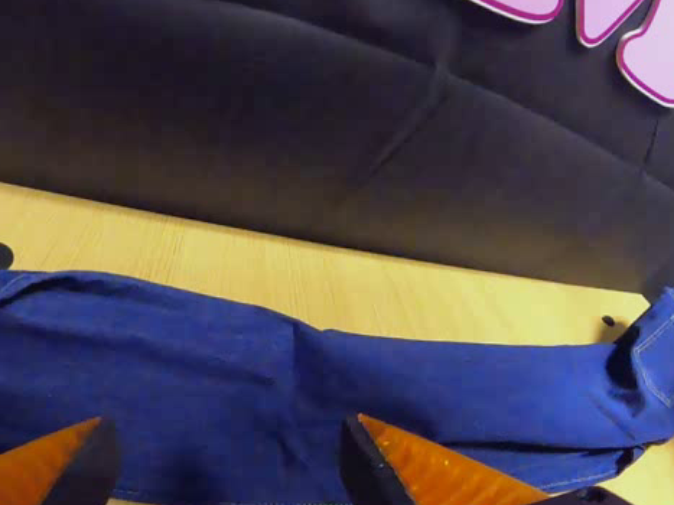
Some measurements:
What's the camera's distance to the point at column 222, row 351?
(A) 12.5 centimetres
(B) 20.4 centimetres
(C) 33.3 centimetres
(C) 33.3 centimetres
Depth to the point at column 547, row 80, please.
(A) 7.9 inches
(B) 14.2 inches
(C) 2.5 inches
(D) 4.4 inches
(B) 14.2 inches
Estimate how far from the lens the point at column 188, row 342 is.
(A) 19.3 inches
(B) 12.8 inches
(B) 12.8 inches
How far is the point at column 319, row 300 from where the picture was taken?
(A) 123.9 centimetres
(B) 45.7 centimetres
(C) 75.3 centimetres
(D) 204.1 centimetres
(B) 45.7 centimetres
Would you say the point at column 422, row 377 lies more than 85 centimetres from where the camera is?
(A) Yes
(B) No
(B) No
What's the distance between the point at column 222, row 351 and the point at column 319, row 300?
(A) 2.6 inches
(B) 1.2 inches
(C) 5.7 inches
(C) 5.7 inches
